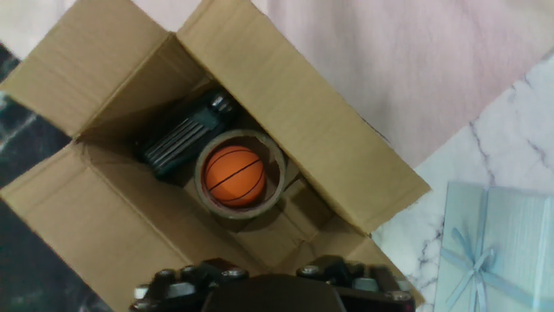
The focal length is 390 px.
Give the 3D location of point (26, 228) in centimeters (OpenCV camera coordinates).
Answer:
(-27.2, 8.2, 42.2)

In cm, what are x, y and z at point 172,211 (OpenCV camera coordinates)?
(-9.2, 5.1, 33.7)

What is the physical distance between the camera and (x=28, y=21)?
0.422 m

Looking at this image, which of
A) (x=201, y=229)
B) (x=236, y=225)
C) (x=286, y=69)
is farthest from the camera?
(x=236, y=225)

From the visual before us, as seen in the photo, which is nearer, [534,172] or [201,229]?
[201,229]

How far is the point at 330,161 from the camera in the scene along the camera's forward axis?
0.904 ft

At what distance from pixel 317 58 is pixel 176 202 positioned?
0.696ft

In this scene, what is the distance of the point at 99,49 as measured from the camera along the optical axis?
10.82 inches

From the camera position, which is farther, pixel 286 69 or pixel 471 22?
pixel 471 22

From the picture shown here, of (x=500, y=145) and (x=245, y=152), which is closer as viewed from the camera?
(x=245, y=152)

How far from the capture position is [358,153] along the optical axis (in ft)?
0.881

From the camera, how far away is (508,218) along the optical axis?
320 millimetres

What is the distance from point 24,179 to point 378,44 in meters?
0.351

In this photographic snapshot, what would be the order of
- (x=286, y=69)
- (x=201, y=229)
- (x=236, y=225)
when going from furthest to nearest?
(x=236, y=225), (x=201, y=229), (x=286, y=69)

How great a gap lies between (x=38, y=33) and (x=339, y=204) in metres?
0.372

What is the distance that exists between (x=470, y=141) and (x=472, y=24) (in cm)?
12.7

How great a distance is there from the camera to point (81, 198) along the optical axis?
0.896 ft

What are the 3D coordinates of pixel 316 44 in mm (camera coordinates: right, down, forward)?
(40, -117, 427)

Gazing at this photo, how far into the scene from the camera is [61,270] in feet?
1.384

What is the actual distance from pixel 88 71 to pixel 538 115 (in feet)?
1.460

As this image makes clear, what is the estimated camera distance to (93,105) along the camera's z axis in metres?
0.285

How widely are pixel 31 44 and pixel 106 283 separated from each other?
0.301m

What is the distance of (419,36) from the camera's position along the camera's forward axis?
0.428 meters
